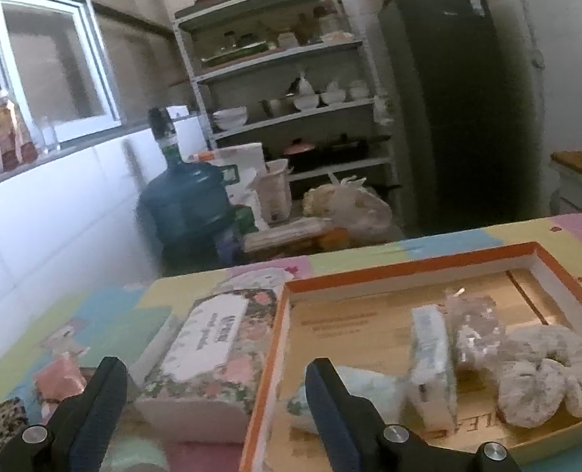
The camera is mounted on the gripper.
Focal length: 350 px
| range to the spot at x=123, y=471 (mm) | 167 |
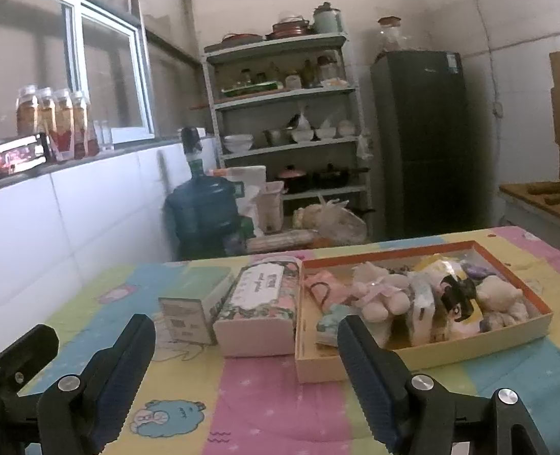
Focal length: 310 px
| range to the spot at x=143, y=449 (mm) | 208 |
